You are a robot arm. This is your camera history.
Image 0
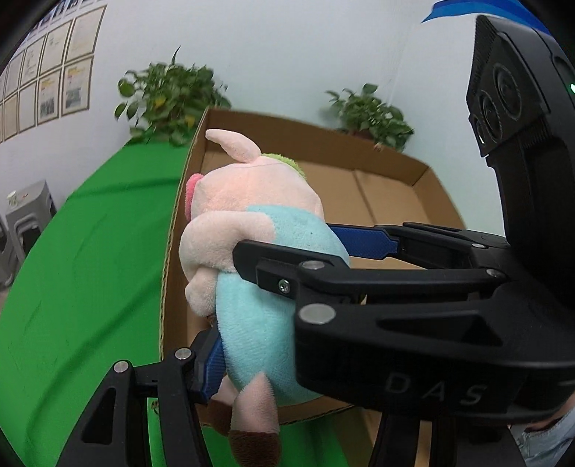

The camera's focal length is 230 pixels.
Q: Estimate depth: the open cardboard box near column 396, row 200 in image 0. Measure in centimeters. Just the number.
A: 36.9
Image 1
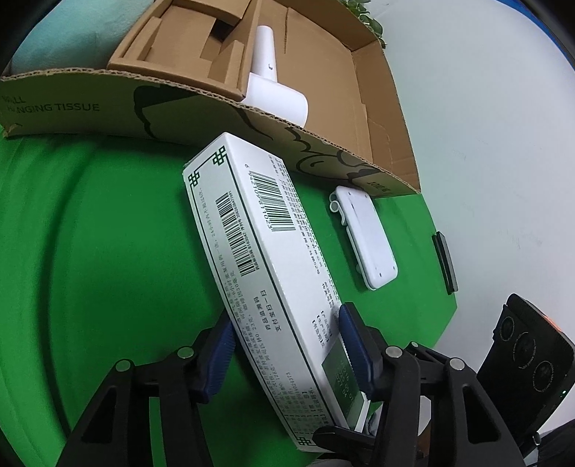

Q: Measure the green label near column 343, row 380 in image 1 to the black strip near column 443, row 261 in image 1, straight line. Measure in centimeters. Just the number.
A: 51.9
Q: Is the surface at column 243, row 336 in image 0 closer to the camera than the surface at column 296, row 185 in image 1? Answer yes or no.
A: yes
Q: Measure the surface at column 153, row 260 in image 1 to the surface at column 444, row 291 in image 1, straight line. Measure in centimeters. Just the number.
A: 55.9
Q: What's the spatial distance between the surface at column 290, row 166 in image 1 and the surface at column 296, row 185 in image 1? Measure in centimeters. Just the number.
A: 2.2
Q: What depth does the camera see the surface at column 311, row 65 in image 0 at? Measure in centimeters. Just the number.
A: 88.2
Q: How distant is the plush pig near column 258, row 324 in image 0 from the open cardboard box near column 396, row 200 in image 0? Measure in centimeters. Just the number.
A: 36.4
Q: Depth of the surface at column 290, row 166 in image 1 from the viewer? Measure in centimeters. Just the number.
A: 18.8
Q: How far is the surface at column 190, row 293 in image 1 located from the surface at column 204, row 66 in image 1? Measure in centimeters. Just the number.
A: 15.2
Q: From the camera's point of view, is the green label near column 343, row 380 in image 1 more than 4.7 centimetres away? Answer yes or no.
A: yes
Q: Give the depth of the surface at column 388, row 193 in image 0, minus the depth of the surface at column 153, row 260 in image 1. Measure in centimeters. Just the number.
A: 26.6
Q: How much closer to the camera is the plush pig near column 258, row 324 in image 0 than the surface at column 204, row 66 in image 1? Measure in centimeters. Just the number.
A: 3.1
